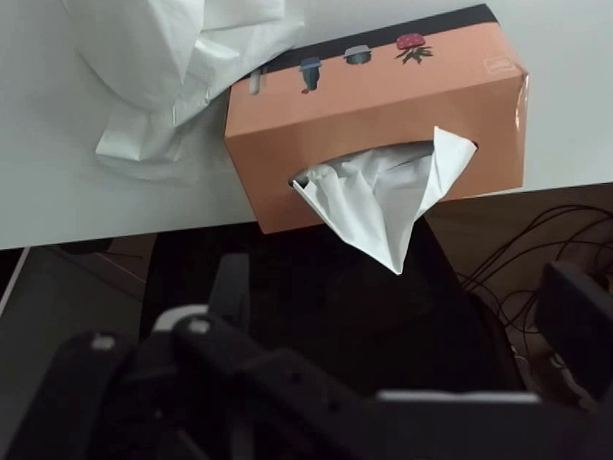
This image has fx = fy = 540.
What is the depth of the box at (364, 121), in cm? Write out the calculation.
Actual size ~ 23.2 cm
Edge pixels: (227, 149), (526, 90)
Size in the image = sqrt((526 - 227)**2 + (149 - 90)**2) = 305 px
Distance = focal length * actual size / size in the image = 540 * 23.2 / 305 = 41.1 cm
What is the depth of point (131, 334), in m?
1.77
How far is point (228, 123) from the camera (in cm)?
44.1
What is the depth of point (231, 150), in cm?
43.6
